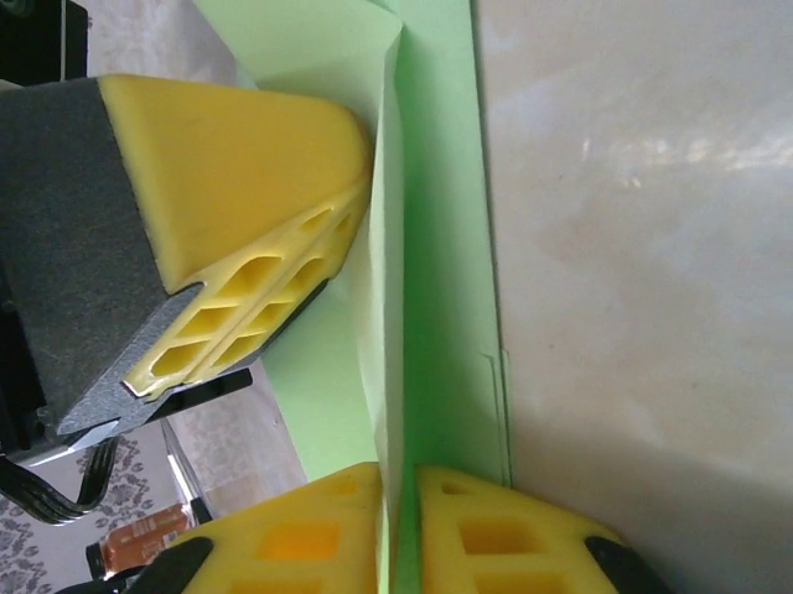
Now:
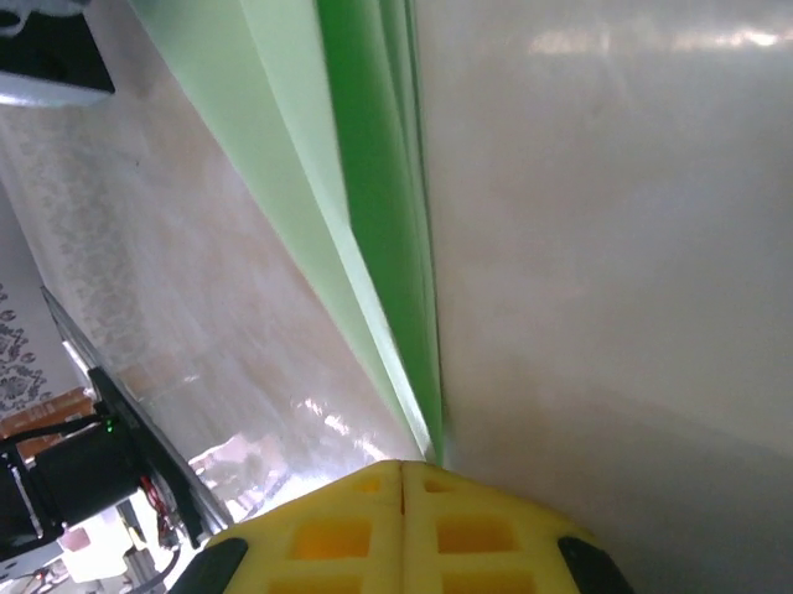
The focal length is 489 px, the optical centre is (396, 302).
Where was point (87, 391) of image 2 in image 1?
[184, 509]
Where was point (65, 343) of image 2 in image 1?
[169, 457]
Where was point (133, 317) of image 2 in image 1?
[245, 499]
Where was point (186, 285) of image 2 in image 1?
hidden
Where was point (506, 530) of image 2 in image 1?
on the gripper
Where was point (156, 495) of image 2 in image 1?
out of view
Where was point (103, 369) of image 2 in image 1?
[204, 503]
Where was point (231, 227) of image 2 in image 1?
hidden
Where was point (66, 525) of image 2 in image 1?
out of view
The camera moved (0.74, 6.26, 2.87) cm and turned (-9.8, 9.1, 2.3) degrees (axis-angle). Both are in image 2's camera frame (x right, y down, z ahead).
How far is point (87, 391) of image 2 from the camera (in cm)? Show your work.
In image 1: (184, 509)
Lens distortion: small
Without the rotation = (184, 509) rotated by (9.8, -9.1, -2.3) degrees = (108, 439)
Shift in y = 439 - 391 = 48 px
Pixels from centre = 439 - 302 = 137 px
Depth = (focal length * move down - pixels from centre * move ahead) / shift = (489 * 6.26 - 137 * 2.87) / 48 = (3061.14 - 393.19) / 48 = 2667.95 / 48 = 55.6 cm
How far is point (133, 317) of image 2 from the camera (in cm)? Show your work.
In image 1: (245, 499)
Lens distortion: small
Without the rotation = (245, 499) rotated by (9.8, -9.1, -2.3) degrees = (172, 423)
Shift in y = 423 - 317 = 106 px
Pixels from centre = 423 - 302 = 121 px
Depth = (focal length * move down - pixels from centre * move ahead) / shift = (489 * 6.26 - 121 * 2.87) / 106 = (3061.14 - 347.27) / 106 = 2713.87 / 106 = 25.6 cm
